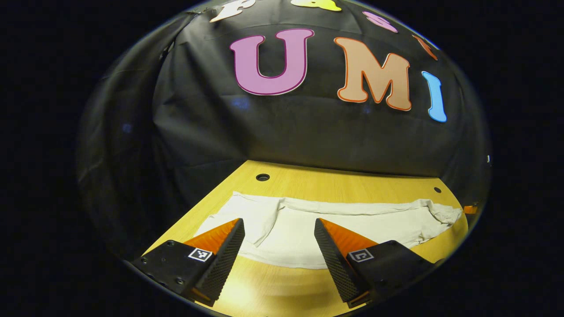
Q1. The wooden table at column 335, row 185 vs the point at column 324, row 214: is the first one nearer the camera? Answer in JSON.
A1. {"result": false}

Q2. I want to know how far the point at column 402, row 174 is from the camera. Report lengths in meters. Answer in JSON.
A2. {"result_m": 0.473}

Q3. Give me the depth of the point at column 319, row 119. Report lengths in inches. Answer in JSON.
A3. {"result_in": 18.0}

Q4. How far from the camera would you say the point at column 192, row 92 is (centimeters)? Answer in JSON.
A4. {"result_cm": 45.3}

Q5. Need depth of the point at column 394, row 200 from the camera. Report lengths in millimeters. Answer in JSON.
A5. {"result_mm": 356}

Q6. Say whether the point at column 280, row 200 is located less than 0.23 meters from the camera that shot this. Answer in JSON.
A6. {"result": false}

